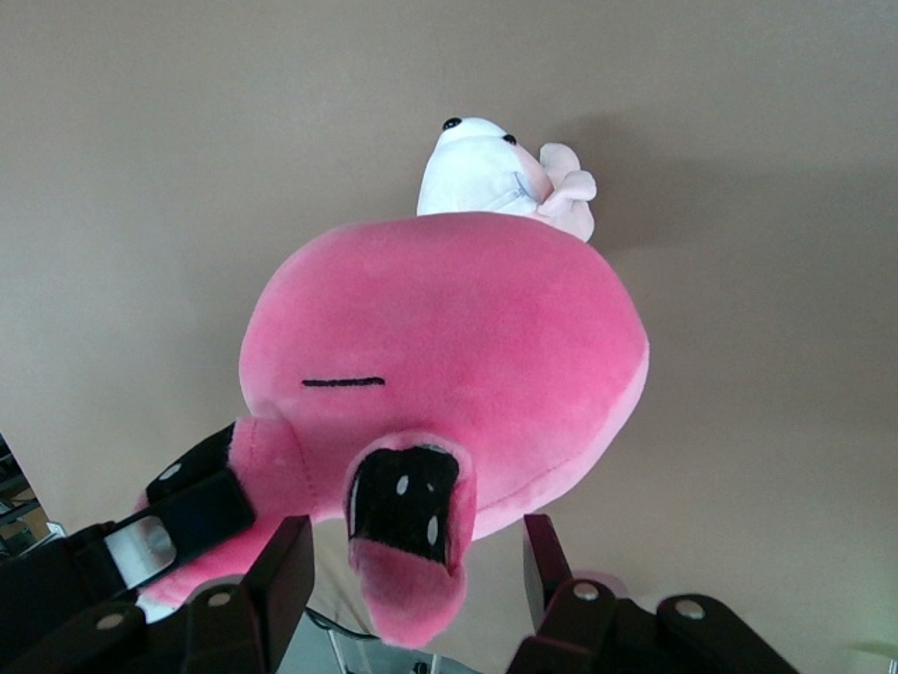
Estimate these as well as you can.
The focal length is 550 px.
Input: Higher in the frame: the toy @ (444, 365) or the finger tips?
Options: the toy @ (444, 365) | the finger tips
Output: the toy @ (444, 365)
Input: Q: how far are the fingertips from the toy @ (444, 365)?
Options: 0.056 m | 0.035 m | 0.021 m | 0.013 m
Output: 0.056 m
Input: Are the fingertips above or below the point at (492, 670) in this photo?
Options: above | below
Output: above
